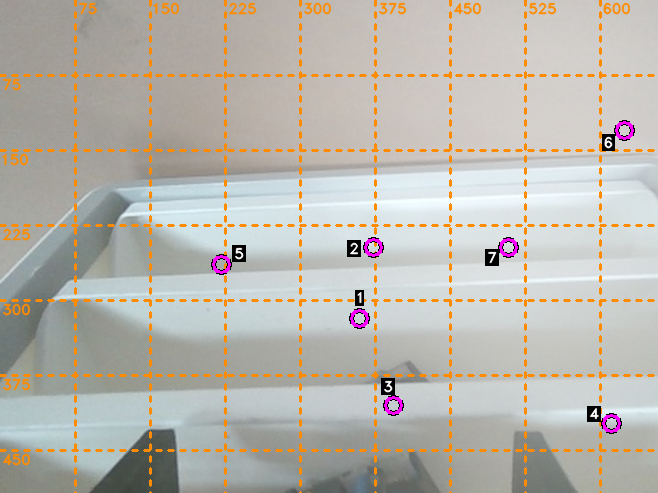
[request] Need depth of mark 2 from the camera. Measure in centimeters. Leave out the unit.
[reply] 27.9
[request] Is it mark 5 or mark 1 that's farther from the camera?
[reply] mark 5
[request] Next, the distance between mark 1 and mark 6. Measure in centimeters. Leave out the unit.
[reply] 15.8
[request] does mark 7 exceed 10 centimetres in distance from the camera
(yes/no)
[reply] Yes
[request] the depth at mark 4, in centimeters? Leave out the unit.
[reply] 14.7
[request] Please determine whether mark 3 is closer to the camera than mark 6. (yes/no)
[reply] Yes
